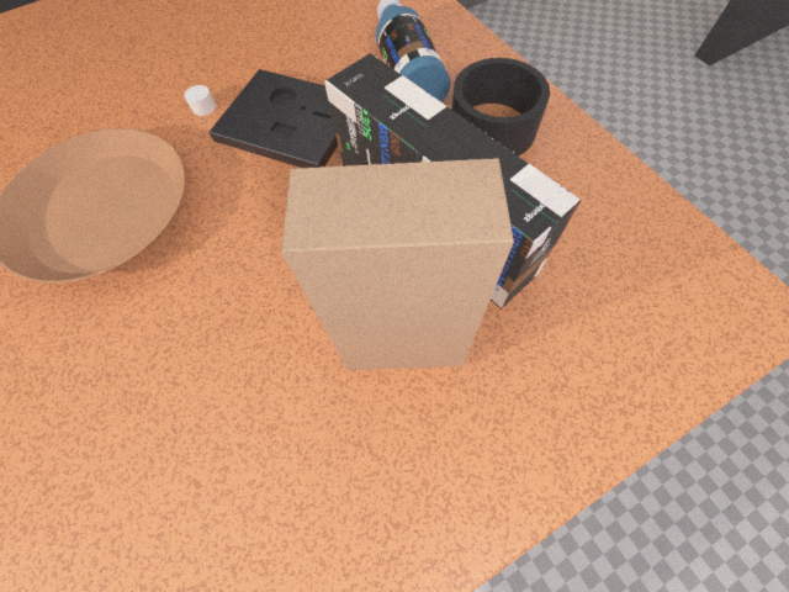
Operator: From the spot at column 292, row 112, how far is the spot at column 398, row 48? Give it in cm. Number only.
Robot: 12.9
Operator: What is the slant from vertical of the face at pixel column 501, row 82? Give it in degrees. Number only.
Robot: 0
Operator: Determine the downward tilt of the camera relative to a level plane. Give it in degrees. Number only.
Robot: 65
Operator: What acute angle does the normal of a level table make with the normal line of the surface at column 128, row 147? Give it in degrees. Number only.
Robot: 46
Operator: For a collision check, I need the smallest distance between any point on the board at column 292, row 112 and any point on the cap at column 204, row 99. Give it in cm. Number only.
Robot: 2.7
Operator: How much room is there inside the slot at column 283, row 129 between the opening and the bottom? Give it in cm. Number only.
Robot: 0.4
